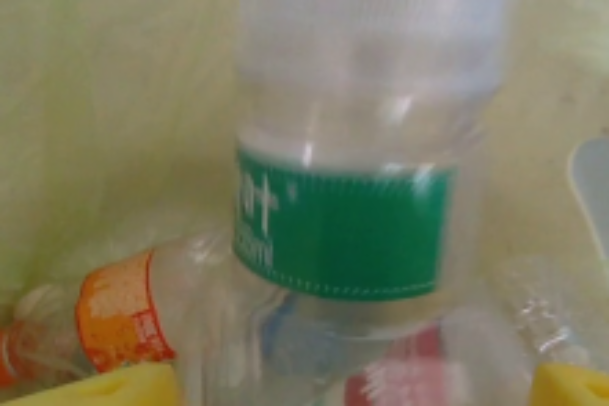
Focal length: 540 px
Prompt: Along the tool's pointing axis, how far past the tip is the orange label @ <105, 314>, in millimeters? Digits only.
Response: 134

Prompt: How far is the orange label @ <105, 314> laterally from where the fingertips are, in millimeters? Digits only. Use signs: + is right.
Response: -117

